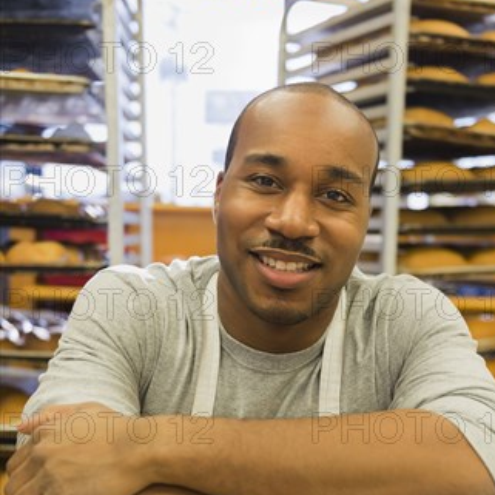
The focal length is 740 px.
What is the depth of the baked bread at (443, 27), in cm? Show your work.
Edges: (409, 27), (469, 32)
Real size ≈ 17.5 cm
Size in pixels = √((469 − 409)² + (32 − 27)²) = 60 px
Distance from the camera = focal length × real size / size in pixels = 740 × 17.5 / 60 = 215.8 cm
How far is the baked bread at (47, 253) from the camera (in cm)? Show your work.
Edges: (4, 254), (81, 256)
Real size ≈ 21.7 cm
Size in pixels = √((81 − 4)² + (256 − 254)²) = 77 px
Distance from the camera = focal length × real size / size in pixels = 740 × 21.7 / 77 = 208.5 cm
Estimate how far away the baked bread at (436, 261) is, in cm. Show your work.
Edges: (398, 263), (464, 257)
Real size ≈ 20.6 cm
Size in pixels = √((464 − 398)² + (263 − 257)²) = 66 px
Distance from the camera = focal length × real size / size in pixels = 740 × 20.6 / 66 = 231.0 cm
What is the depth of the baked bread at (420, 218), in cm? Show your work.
Edges: (399, 218), (446, 218)
Real size ≈ 14.7 cm
Size in pixels = 446 − 399 = 47 px
Distance from the camera = focal length × real size / size in pixels = 740 × 14.7 / 47 = 231.4 cm
